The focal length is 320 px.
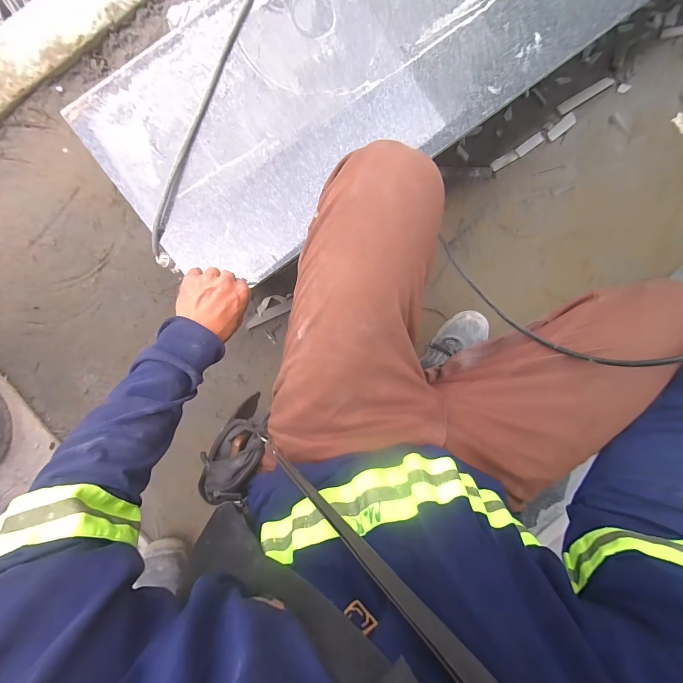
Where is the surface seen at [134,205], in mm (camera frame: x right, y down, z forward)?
(-335, -220, 515)

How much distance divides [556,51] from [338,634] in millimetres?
838

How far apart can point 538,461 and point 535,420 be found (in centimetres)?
4.8

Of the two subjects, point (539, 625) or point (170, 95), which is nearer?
point (539, 625)

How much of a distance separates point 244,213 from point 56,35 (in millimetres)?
599

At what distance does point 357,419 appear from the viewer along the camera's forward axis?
0.38 meters

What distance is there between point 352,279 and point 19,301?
0.83 meters

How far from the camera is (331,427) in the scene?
1.218 feet

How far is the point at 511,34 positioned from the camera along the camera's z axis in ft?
1.75

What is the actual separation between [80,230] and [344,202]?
0.72m

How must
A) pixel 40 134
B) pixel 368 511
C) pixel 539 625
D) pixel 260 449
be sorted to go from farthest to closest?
pixel 40 134, pixel 260 449, pixel 368 511, pixel 539 625

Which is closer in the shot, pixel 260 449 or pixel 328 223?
pixel 328 223

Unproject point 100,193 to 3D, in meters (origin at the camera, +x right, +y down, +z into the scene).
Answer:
(-0.528, -0.325, 0.700)

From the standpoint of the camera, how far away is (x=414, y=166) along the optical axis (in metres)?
0.29

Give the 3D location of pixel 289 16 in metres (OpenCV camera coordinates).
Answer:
(-0.082, -0.517, 0.507)

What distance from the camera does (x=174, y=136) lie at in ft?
1.68

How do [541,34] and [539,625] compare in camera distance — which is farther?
[541,34]

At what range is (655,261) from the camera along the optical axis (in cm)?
84.6

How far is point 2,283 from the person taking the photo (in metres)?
0.71

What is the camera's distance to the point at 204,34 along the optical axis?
501mm

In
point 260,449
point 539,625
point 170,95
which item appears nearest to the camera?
point 539,625

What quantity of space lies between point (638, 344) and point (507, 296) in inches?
19.40

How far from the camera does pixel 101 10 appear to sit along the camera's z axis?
2.137ft
